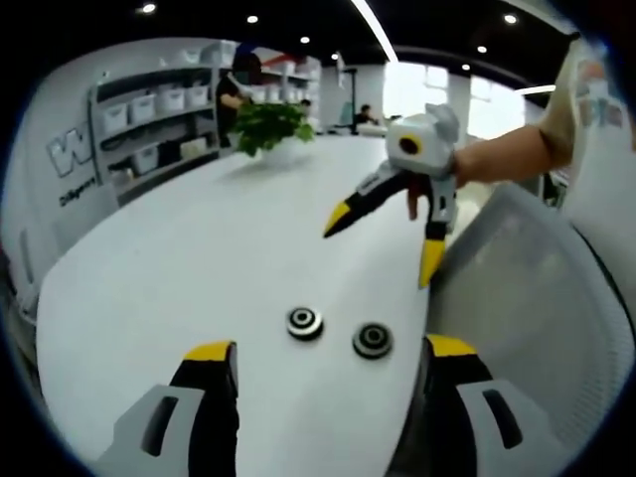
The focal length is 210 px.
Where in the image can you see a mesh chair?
(538, 298)

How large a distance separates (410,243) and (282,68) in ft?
11.091

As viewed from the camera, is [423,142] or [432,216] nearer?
[423,142]

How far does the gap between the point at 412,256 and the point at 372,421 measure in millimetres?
265

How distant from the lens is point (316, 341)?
22.1cm

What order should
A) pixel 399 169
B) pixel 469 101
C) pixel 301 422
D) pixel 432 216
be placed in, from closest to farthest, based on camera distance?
pixel 301 422, pixel 432 216, pixel 399 169, pixel 469 101

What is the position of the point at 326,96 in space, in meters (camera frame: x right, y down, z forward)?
(0.014, -3.313, 3.918)

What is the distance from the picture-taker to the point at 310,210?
0.480 meters

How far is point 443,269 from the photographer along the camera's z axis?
0.982 feet

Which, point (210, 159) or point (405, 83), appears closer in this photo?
point (210, 159)

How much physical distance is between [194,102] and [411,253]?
233.0cm

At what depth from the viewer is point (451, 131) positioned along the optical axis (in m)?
0.169

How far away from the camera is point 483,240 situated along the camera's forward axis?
9.32 inches

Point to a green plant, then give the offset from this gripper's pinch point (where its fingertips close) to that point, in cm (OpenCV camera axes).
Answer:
(271, 124), offset (-20.0, -49.5, 54.9)

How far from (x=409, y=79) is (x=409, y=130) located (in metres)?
5.002

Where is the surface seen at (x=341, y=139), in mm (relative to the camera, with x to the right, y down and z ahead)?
(117, -791, 1454)

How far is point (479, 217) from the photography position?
0.247 metres

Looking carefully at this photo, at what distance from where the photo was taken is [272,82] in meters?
2.477

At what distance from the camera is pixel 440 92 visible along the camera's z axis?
3211 millimetres
